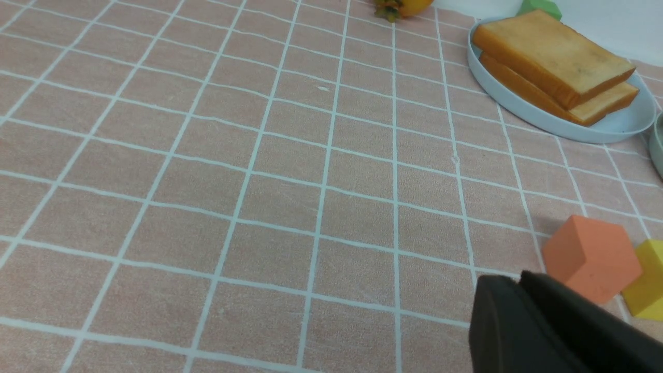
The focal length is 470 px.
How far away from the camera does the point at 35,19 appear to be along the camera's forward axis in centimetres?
38.0

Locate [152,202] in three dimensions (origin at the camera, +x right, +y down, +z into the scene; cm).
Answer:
(-11.1, 0.6, 28.5)

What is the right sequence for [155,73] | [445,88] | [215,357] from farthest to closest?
[445,88]
[155,73]
[215,357]

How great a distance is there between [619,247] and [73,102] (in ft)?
1.21

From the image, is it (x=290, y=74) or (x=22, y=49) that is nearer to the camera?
(x=22, y=49)

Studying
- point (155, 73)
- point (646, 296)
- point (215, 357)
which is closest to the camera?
point (215, 357)

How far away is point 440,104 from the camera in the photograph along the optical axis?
45.3 centimetres

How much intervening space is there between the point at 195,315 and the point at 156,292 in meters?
0.02

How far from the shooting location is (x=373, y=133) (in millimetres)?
407

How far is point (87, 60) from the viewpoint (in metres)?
0.36

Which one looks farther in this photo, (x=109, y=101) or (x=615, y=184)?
(x=615, y=184)

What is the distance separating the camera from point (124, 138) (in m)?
0.32

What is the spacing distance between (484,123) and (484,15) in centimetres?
18.0

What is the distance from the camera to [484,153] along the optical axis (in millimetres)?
414

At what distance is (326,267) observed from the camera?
0.29m

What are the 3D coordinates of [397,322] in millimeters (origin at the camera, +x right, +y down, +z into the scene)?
(37, 77, 276)

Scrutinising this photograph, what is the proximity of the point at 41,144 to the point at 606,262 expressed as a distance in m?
0.35

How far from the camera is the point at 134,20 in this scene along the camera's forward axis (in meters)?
0.42

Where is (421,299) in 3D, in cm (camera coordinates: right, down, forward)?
(5.5, 6.7, 29.4)

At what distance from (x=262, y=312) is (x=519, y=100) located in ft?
1.02

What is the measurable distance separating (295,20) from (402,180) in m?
0.24

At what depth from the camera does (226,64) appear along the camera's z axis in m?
0.42

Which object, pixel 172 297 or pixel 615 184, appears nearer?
pixel 172 297
